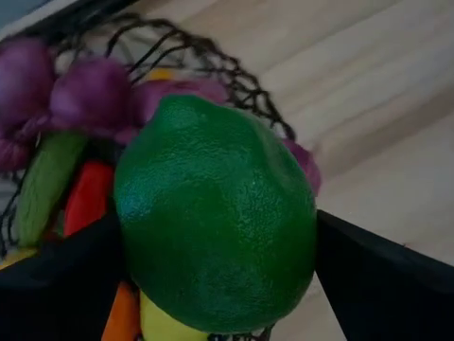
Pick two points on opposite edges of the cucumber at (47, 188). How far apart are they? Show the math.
Actual size ≈ 3.3 cm
Edges: (25, 177), (61, 195)
Size in the image = sqrt((61 - 25)^2 + (195 - 177)^2) = 40 px
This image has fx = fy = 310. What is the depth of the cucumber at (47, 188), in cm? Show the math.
Distance = focal length * actual size / size in the image = 310 * 3.3 / 40 = 25.6 cm
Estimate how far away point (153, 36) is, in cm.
31.0
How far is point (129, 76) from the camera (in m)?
0.181
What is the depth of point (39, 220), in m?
0.257
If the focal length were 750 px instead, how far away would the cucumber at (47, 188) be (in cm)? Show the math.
Distance = focal length * actual size / size in the image = 750 * 3.3 / 40 = 61.9 cm
